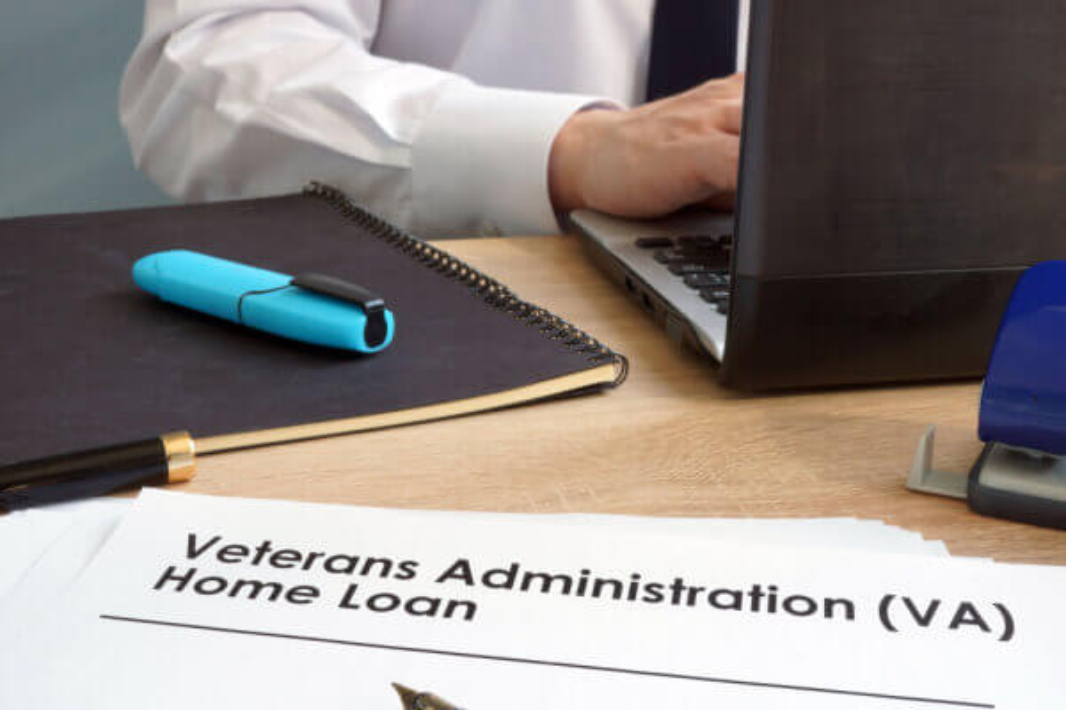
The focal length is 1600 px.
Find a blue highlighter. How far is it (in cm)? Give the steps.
Pixel: (270, 300)
Edges: (134, 267), (393, 329)
Size in the image = sqrt((393 - 134)^2 + (329 - 267)^2) = 266 px
Physical size: about 11.5 cm
Depth = focal length * physical size / size in the image = 1600 * 11.5 / 266 = 69.2 cm
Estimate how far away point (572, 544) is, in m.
0.55
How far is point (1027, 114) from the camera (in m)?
0.64
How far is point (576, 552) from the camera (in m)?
0.55
